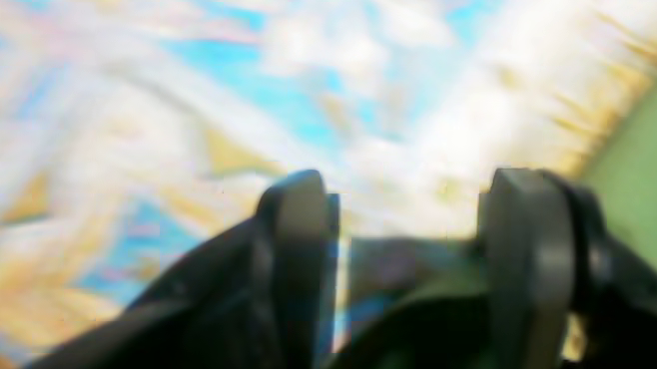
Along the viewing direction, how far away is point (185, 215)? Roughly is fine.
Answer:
about 15 centimeters
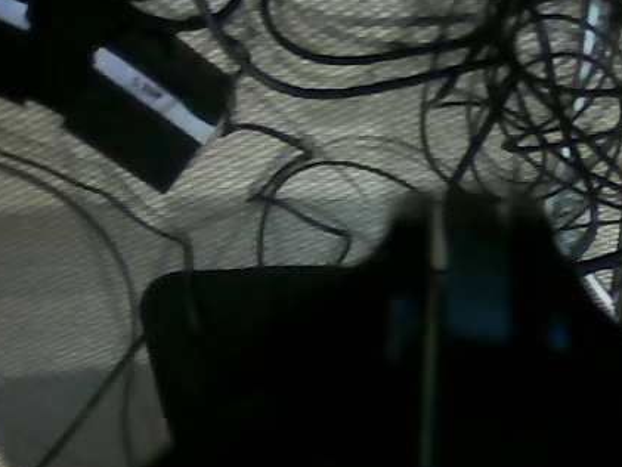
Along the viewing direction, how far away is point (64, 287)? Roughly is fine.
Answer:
about 90 centimeters
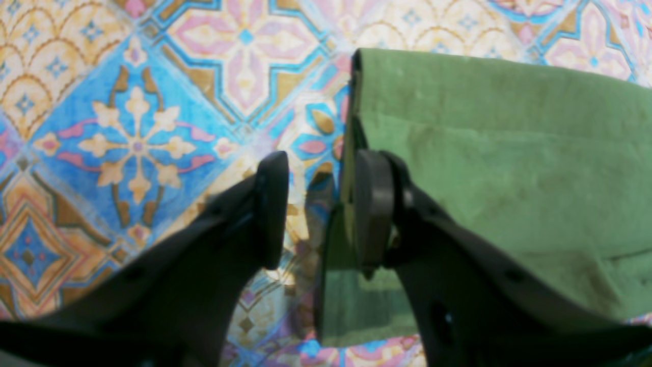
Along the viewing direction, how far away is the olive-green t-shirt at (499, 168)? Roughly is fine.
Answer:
about 19 centimeters
